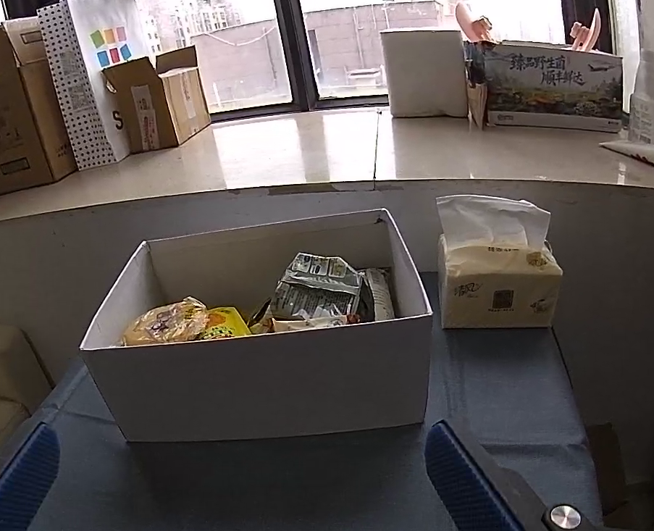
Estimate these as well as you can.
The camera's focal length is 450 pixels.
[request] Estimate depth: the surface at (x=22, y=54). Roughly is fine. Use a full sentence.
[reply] Along the camera's viewing axis, the surface at (x=22, y=54) is 27 inches out.
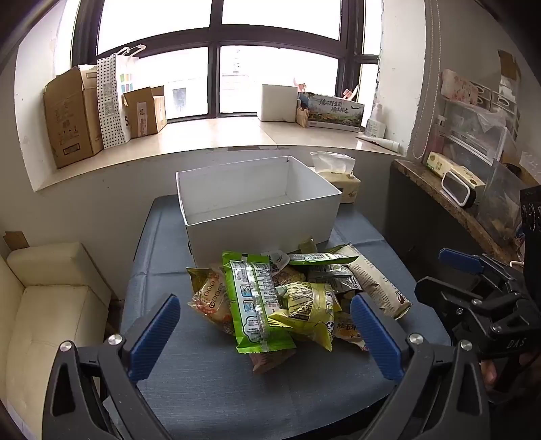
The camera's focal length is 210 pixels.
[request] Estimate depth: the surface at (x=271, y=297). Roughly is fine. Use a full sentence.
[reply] Along the camera's viewing axis, the surface at (x=271, y=297) is 11 inches out.
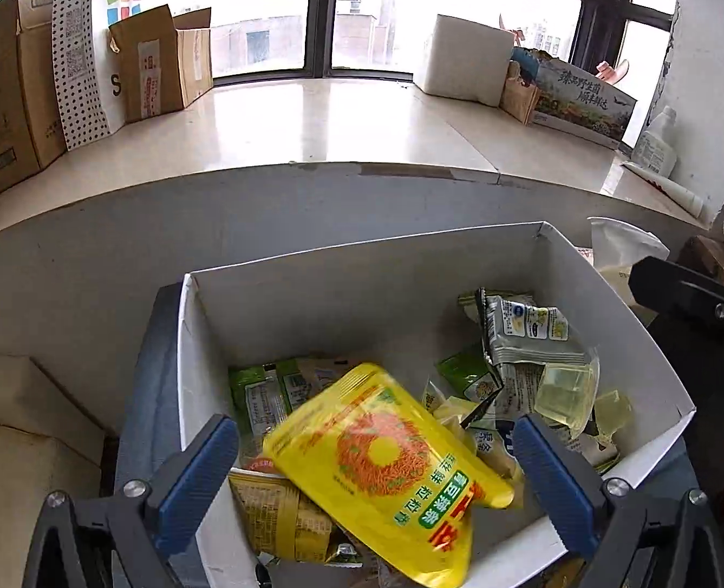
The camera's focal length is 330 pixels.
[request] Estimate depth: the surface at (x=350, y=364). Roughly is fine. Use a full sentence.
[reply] Along the camera's viewing axis, the surface at (x=350, y=364) is 10 inches out.
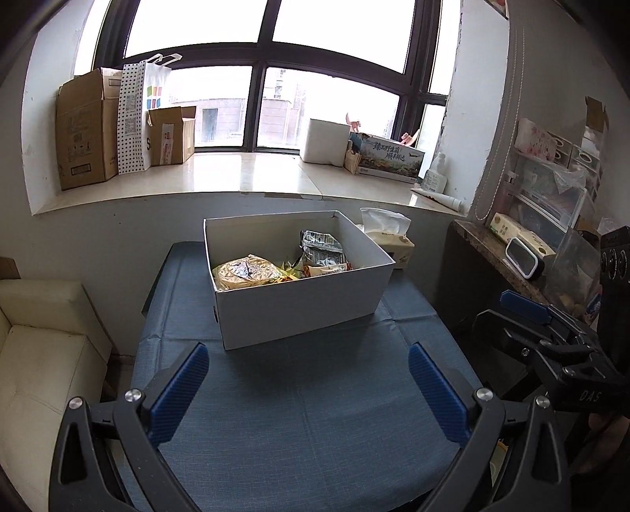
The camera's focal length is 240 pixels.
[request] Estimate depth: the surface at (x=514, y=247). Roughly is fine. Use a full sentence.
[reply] Along the camera's viewing axis, the surface at (x=514, y=247) is 20 inches out.
